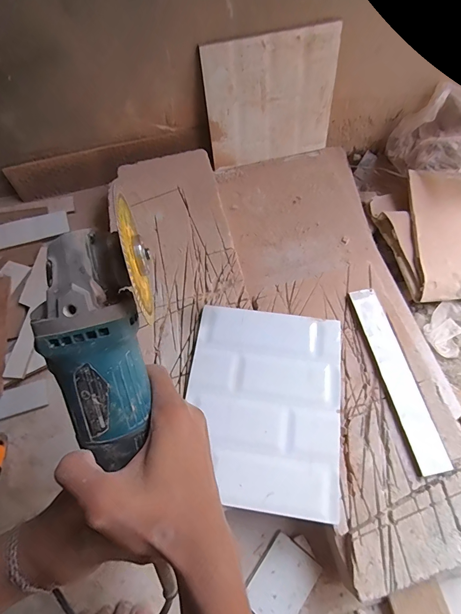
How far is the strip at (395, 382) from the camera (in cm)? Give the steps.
Edge pixels: (361, 290), (438, 473)
Actual size ≈ 26.5 cm
Size in pixels = √((438 - 361)² + (473 - 290)²) = 199 px
Focal length ≈ 340 px
Distance = focal length · actual size / size in pixels = 340 · 26.5 / 199 = 45.3 cm
